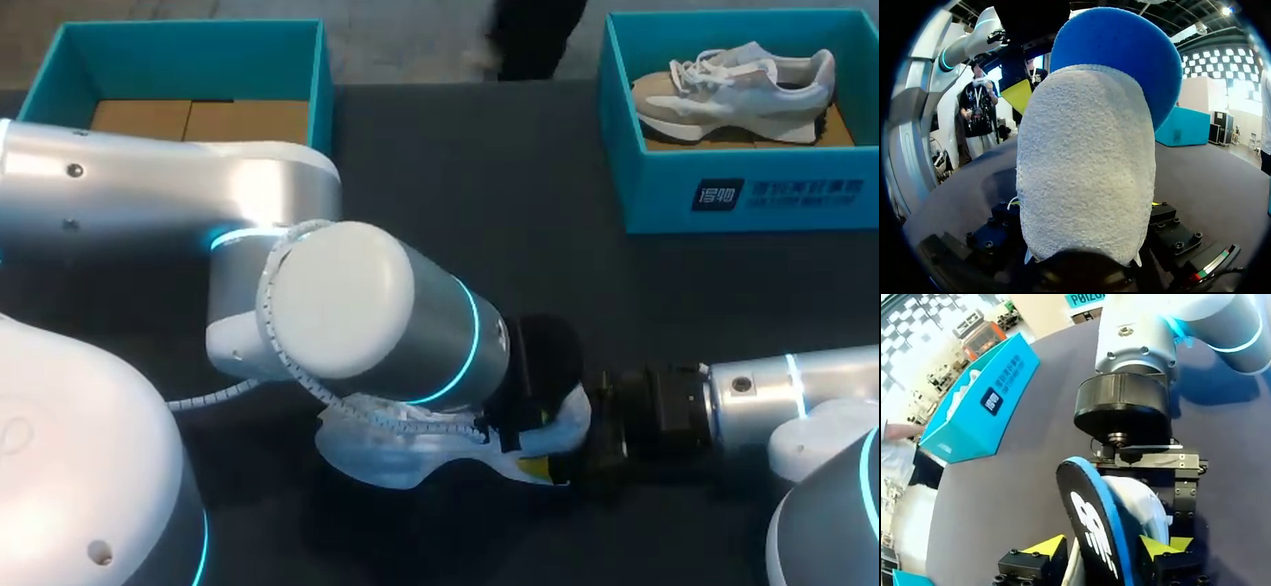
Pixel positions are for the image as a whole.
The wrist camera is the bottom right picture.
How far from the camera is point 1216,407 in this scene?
0.22 meters

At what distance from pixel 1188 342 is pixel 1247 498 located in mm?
234

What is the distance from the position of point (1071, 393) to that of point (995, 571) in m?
0.38

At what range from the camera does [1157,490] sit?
0.20m

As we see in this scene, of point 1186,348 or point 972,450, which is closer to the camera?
point 1186,348

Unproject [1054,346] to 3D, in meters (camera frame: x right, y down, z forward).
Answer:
(-0.091, -0.353, 0.628)

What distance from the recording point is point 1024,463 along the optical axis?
33.1cm

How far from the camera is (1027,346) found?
1.729ft

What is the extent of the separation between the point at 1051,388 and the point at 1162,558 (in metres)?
0.43

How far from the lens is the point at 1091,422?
0.397 feet

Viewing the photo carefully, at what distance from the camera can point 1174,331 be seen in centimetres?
18.0

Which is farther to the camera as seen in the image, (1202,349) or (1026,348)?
(1026,348)

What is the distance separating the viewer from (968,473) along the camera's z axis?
1.384 feet

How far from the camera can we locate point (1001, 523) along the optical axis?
0.924 feet

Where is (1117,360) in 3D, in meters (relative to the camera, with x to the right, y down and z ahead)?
(0.039, -0.082, 0.171)

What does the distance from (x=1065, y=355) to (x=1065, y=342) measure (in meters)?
0.12

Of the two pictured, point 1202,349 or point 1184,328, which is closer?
point 1184,328
